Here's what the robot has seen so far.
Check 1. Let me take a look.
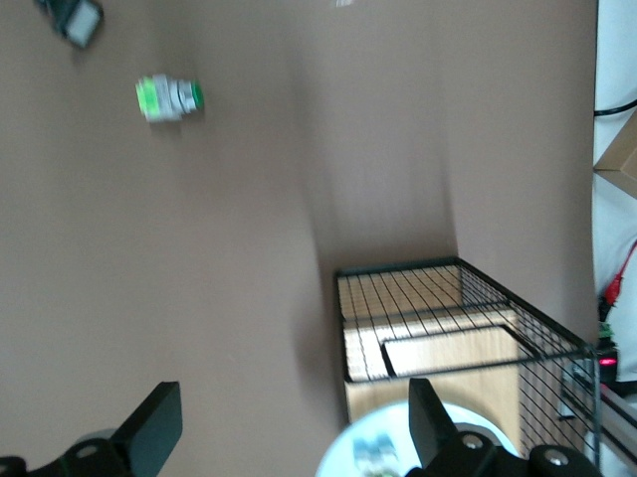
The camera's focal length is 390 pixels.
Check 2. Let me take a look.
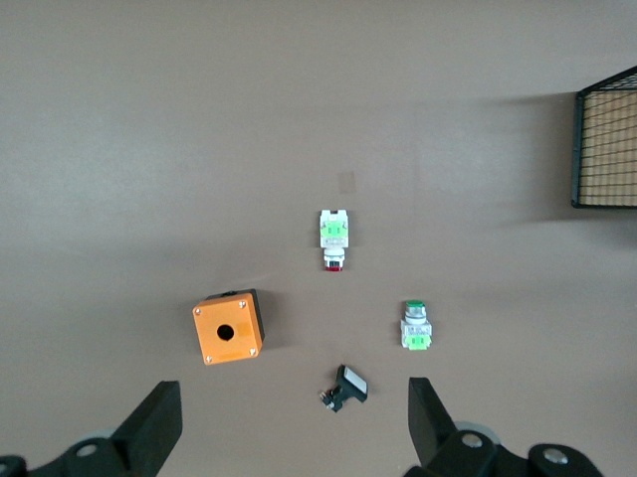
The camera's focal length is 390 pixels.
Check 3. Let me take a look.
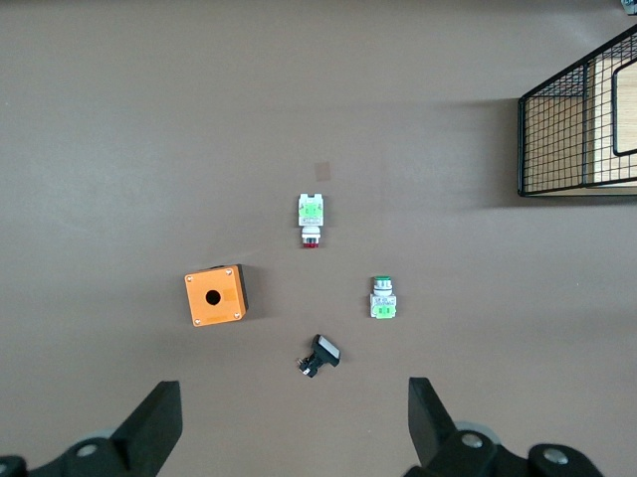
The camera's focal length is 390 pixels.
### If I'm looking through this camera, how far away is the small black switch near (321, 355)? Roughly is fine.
59 cm

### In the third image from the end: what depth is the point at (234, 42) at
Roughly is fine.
43 cm

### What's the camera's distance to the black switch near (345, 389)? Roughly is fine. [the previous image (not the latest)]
53 cm

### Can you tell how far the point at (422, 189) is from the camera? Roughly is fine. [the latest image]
62 cm

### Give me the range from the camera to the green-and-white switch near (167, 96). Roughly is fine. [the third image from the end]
42 cm

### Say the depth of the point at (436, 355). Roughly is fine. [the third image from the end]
33 cm

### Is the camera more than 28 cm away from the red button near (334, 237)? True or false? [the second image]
True

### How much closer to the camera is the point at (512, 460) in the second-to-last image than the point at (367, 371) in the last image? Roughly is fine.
53 cm

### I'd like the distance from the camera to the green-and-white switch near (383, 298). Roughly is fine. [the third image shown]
60 cm

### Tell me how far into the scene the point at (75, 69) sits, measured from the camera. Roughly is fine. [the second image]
51 cm

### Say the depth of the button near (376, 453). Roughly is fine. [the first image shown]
33 cm

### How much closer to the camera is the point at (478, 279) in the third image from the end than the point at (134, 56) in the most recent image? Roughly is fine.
18 cm

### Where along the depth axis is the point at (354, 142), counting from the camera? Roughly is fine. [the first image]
45 cm

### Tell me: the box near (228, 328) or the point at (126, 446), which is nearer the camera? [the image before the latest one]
The point at (126, 446)

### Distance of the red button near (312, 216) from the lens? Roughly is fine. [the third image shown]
59 cm

